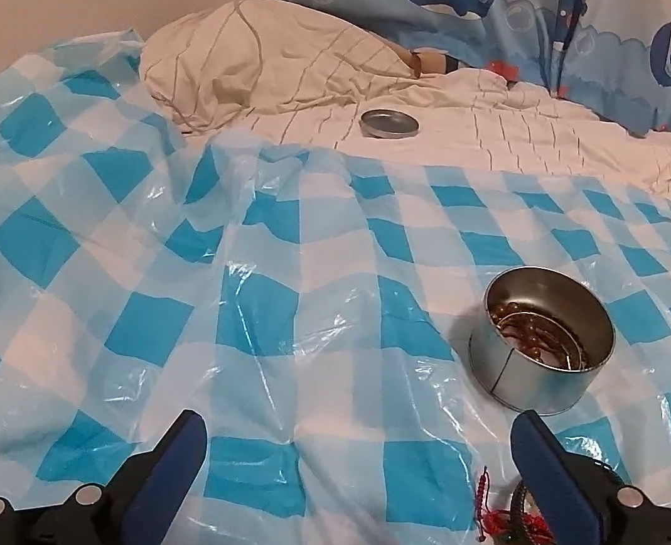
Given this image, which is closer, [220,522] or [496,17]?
[220,522]

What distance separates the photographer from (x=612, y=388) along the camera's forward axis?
21.5cm

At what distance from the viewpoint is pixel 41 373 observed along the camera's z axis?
170 millimetres

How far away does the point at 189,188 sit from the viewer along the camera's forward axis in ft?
1.281

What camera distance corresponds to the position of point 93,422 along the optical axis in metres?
0.182

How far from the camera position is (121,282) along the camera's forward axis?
0.260 m

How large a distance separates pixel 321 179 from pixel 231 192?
8.7 cm

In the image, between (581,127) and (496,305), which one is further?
(581,127)

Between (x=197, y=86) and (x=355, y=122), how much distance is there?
0.908 feet

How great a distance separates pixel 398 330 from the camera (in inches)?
9.27

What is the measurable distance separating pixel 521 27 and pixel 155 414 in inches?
43.25

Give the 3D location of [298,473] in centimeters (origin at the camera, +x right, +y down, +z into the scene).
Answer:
(-2.1, 10.8, 18.9)

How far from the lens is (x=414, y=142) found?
568 millimetres

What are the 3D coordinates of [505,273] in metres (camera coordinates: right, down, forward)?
(0.119, -0.001, 0.255)

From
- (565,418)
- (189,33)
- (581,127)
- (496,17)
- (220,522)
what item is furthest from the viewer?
(496,17)

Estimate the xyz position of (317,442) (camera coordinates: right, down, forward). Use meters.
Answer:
(-0.011, 0.095, 0.203)

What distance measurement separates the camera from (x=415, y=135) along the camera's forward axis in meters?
0.609

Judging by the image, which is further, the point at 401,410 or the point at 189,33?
the point at 189,33

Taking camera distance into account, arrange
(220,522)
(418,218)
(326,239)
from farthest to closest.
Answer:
1. (418,218)
2. (326,239)
3. (220,522)

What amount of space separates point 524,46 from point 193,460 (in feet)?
3.642

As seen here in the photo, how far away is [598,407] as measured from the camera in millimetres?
208

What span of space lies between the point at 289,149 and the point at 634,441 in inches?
15.94

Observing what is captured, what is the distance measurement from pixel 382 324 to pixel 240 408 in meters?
0.099
